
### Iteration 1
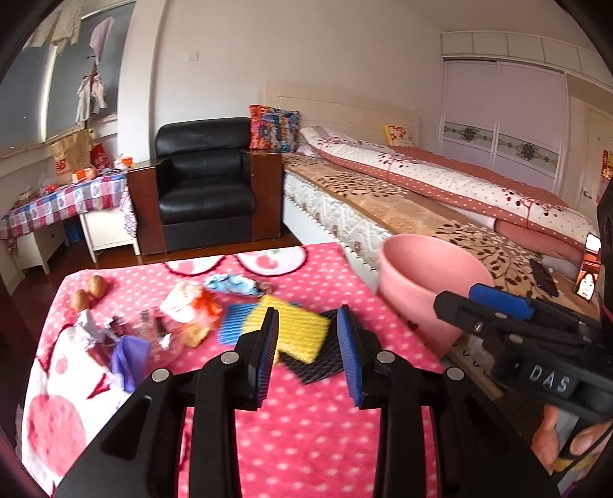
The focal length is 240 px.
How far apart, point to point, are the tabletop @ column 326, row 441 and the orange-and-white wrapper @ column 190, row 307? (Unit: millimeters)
Approx. 181mm.


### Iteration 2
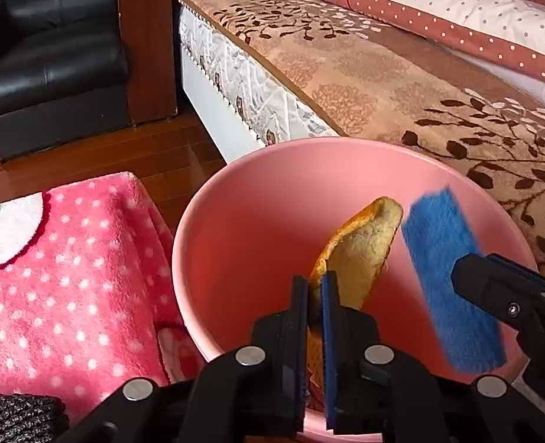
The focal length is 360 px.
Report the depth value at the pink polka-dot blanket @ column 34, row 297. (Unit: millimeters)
Approx. 200mm.

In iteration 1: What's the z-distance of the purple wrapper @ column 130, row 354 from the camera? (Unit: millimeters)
Approx. 160mm.

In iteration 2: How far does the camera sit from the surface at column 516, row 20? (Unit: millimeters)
Approx. 365mm.


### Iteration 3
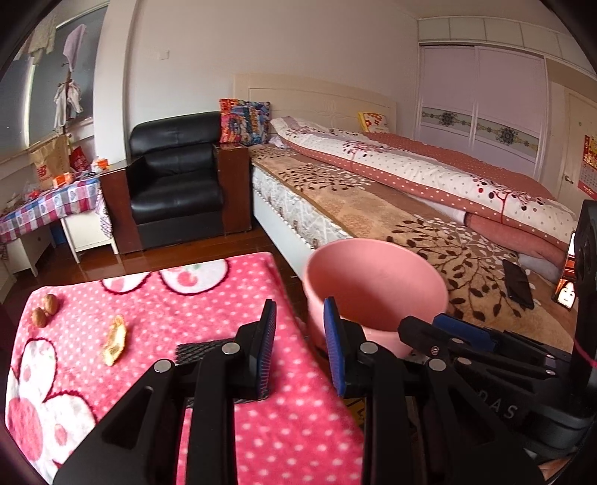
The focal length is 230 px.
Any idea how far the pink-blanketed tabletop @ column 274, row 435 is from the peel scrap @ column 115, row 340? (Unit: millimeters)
Approx. 232mm.

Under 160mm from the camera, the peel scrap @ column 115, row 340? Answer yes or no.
No.

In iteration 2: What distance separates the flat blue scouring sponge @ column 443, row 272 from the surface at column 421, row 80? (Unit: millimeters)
Approx. 356mm.

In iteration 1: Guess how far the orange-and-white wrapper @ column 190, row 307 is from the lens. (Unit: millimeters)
Approx. 215mm.

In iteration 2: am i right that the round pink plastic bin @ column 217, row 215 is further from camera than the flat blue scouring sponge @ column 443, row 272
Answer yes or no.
Yes.

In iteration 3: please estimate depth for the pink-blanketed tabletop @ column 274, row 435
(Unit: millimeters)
Approx. 157mm.

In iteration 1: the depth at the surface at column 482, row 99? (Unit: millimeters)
Approx. 1761mm.

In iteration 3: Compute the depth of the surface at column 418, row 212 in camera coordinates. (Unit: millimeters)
Approx. 580mm.

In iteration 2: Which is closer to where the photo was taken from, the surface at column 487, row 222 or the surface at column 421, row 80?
The surface at column 487, row 222.

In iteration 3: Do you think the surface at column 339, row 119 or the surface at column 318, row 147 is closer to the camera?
The surface at column 318, row 147.

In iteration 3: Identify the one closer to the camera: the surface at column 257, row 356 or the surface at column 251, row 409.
The surface at column 257, row 356.

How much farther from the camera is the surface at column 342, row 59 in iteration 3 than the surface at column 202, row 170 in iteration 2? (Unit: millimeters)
606mm.

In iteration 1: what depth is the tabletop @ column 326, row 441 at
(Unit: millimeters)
Approx. 151mm.

